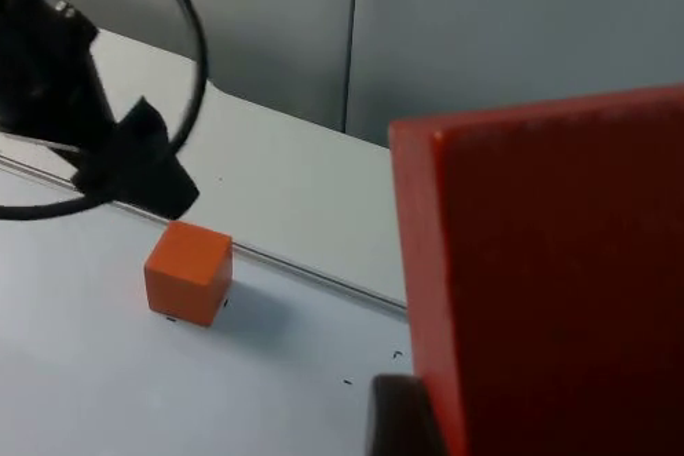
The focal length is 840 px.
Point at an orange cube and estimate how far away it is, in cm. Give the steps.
Pixel: (189, 273)
Edges: (174, 318), (202, 228)
Size in the image = sqrt((202 - 174)^2 + (318 - 228)^2) = 94 px
True size: about 7.1 cm
Depth = focal length * true size / size in the image = 840 * 7.1 / 94 = 63.4 cm
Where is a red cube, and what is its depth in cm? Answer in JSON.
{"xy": [569, 299], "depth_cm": 9.0}
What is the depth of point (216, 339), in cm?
60.9
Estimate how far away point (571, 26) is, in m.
0.64
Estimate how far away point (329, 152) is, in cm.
75.0
